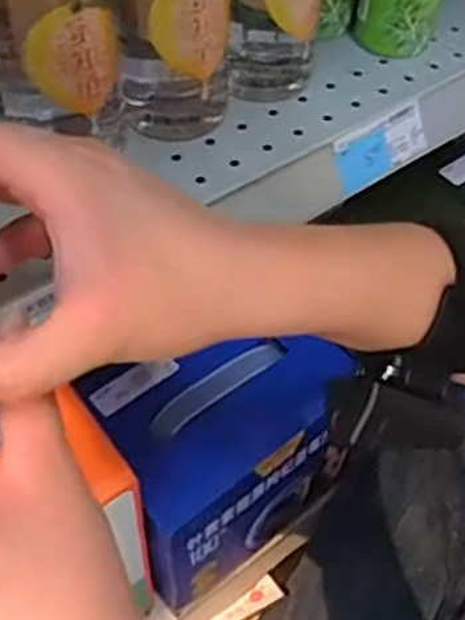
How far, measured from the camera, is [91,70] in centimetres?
42.3

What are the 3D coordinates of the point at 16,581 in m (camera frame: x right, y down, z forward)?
(-0.066, 0.082, 0.258)

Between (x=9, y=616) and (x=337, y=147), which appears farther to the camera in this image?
(x=337, y=147)

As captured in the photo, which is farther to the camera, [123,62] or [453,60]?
[453,60]

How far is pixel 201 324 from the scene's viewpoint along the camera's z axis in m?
0.297

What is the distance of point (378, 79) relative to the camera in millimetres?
540

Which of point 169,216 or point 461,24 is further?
point 461,24

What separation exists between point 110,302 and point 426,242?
14.4cm

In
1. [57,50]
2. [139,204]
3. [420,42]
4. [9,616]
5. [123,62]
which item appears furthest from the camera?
[420,42]

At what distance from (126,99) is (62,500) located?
11.48 inches

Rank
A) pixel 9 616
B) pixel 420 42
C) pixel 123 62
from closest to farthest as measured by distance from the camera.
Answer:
1. pixel 9 616
2. pixel 123 62
3. pixel 420 42

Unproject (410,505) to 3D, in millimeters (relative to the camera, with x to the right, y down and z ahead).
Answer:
(126, 136, 570)

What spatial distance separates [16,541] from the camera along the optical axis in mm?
260

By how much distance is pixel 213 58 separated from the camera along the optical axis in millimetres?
464

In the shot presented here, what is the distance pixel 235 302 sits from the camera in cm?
30.1

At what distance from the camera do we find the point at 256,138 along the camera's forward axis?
1.637 feet

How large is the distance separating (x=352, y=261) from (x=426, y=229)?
0.046m

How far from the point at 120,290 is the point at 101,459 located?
0.182m

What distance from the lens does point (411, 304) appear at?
0.337 m

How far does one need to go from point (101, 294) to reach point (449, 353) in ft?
0.528

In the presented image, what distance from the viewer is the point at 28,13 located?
1.336 ft

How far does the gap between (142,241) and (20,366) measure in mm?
58

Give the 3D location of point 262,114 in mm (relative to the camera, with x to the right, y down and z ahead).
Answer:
(19, -128, 514)
